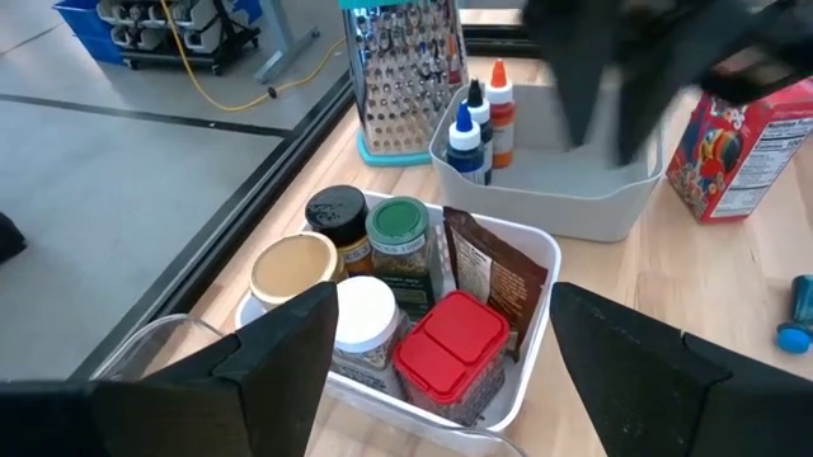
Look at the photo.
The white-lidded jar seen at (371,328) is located 13 cm from the end effector's fingertips.
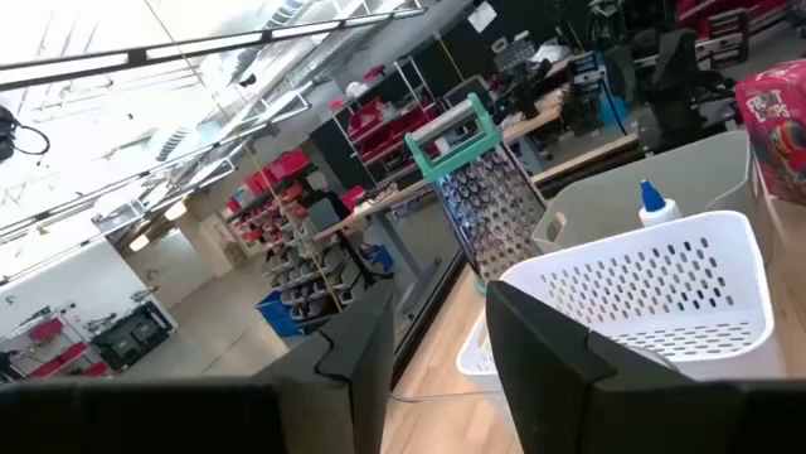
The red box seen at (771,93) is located 41 cm from the end effector's fingertips.
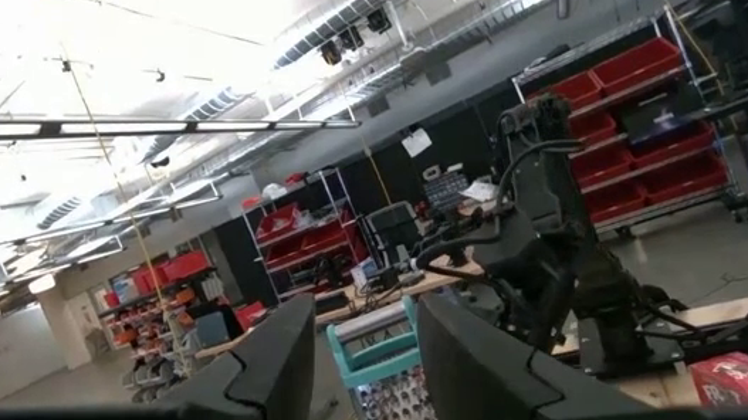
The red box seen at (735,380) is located 41 cm from the end effector's fingertips.
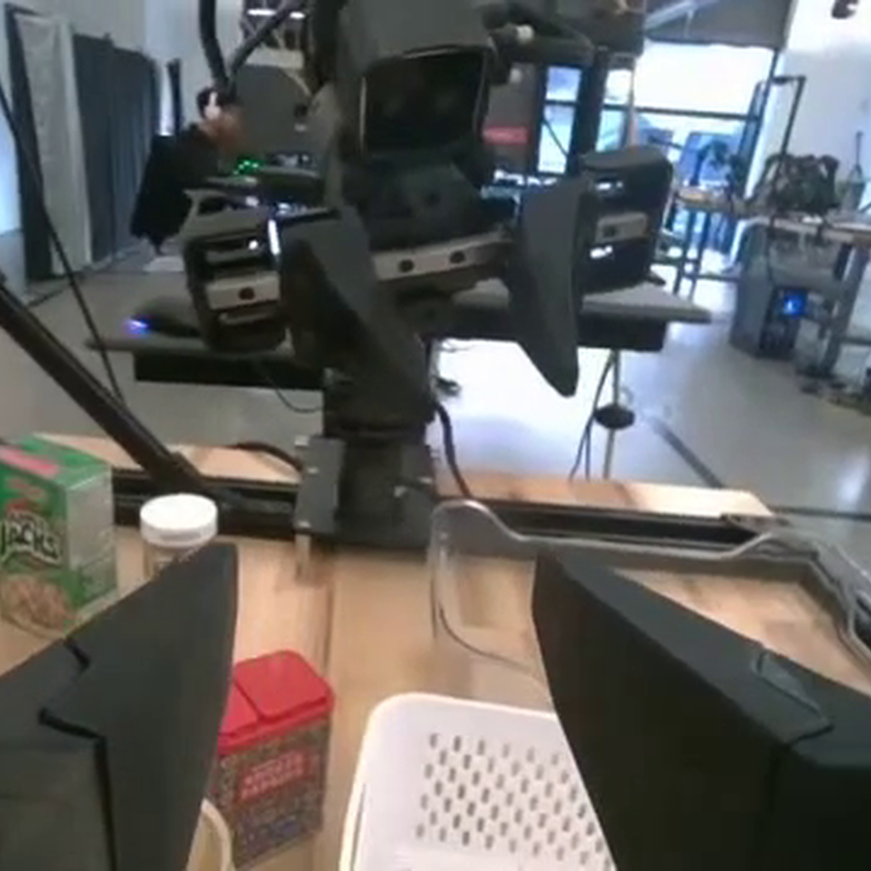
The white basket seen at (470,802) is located 31 cm from the end effector's fingertips.
